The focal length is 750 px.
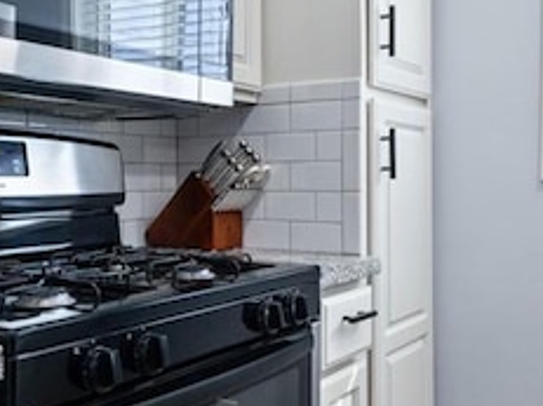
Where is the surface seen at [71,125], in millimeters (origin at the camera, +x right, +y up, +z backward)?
(-517, 201, -1926)

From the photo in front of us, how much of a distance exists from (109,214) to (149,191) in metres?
0.27

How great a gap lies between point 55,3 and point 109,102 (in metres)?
0.29

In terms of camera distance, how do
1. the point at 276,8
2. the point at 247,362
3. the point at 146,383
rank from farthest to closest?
1. the point at 276,8
2. the point at 247,362
3. the point at 146,383

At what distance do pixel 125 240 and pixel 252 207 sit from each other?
0.36 meters

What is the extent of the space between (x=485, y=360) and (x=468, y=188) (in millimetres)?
524

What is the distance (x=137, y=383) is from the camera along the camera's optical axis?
110 centimetres

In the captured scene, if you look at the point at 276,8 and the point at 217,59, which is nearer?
the point at 217,59

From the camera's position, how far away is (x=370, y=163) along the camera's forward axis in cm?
196

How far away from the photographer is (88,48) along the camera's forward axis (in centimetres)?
140

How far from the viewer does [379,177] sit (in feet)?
6.50

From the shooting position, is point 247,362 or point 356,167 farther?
point 356,167

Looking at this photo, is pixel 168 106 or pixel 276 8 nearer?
pixel 168 106

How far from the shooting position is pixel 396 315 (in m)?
2.08

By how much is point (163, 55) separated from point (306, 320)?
634 millimetres

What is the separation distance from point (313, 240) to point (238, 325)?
718 millimetres

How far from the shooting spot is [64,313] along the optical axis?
1.02 metres

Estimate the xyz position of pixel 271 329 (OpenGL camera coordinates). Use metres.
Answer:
(0.00, -0.24, -1.40)

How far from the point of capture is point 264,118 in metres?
2.08

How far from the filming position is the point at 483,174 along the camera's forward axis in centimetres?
229

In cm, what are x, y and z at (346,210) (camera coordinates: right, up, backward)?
(20, -2, -195)

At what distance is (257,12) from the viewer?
206 centimetres

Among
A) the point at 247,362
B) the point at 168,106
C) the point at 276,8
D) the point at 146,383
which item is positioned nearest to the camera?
the point at 146,383
